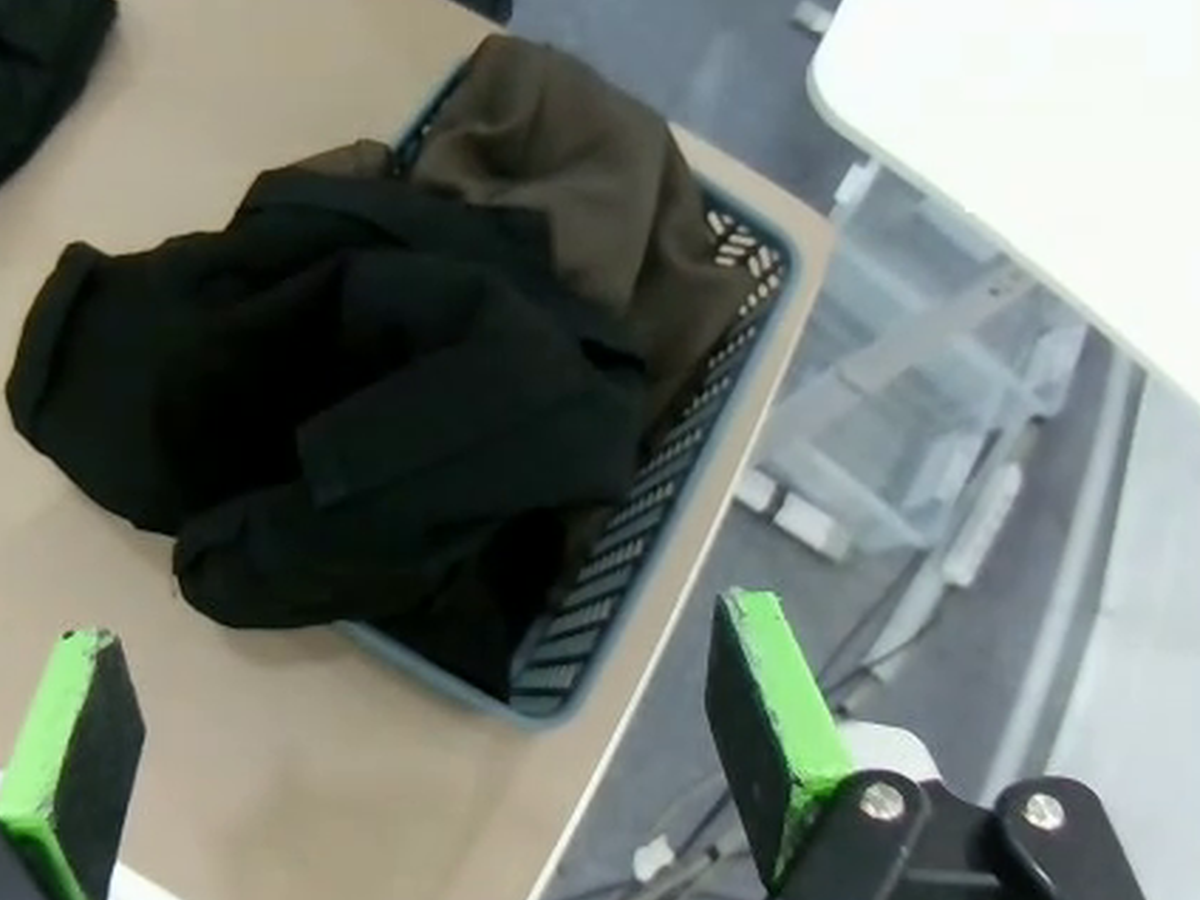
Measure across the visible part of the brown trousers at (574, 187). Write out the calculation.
Actual span ≈ 19.2 cm
Opposite edges: (461, 72), (721, 336)
Span in the image = √((721 - 461)² + (336 - 72)²) = 371 px
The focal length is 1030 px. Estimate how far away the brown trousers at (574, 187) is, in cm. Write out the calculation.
Distance from the camera = focal length · actual span / span in the image = 1030 · 19.2 / 371 = 53.3 cm
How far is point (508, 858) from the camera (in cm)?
52.3
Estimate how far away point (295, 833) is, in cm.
50.9
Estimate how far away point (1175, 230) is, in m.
0.824
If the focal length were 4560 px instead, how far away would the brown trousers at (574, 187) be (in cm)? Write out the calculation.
Distance from the camera = focal length · actual span / span in the image = 4560 · 19.2 / 371 = 236.0 cm
